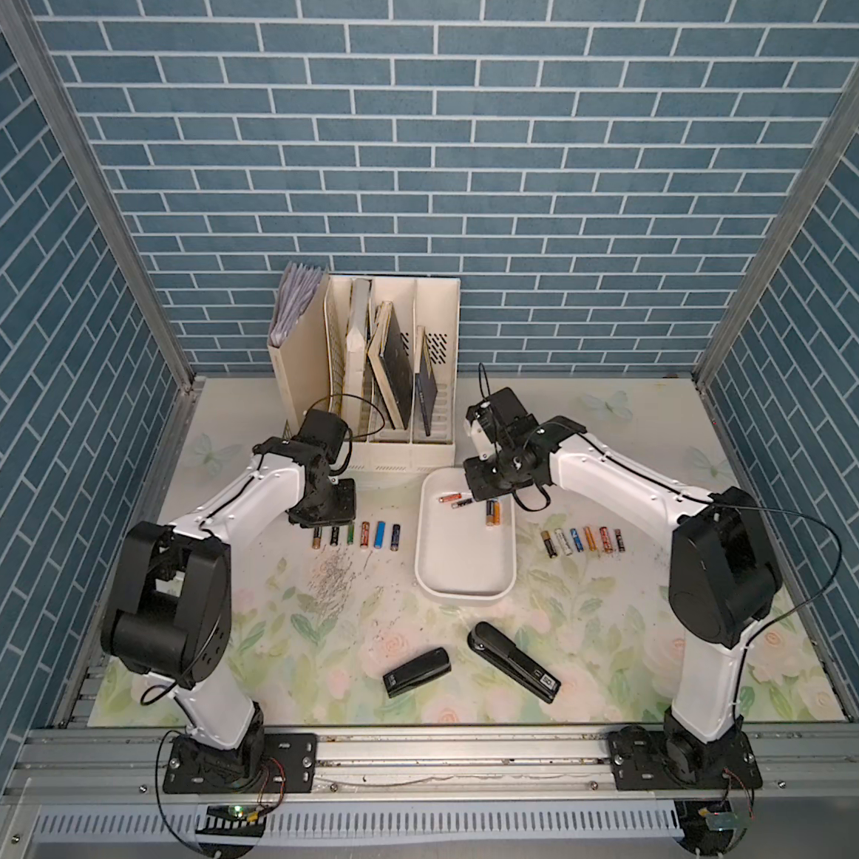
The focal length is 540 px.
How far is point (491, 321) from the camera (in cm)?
115.5
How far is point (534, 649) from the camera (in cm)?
85.7
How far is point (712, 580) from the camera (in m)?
0.495
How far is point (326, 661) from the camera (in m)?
0.843
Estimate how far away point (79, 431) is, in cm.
88.9
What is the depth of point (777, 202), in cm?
95.9
